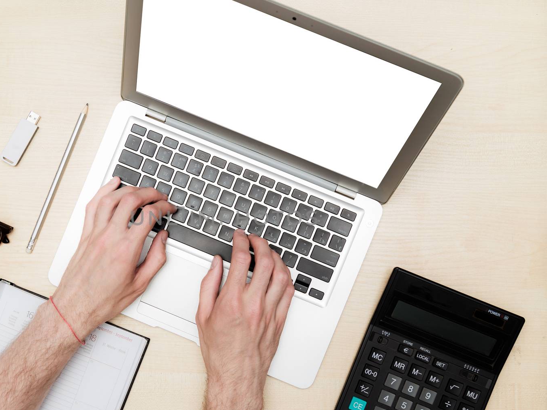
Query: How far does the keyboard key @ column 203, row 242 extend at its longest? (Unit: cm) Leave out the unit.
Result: 10.6
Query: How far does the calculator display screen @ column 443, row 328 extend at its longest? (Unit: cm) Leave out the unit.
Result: 12.2
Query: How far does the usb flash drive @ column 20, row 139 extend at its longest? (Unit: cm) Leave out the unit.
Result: 6.8
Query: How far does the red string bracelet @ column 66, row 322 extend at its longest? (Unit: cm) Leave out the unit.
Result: 6.6
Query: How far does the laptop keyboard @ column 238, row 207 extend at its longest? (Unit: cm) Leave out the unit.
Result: 28.0
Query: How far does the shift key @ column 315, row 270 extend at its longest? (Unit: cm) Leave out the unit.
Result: 4.0
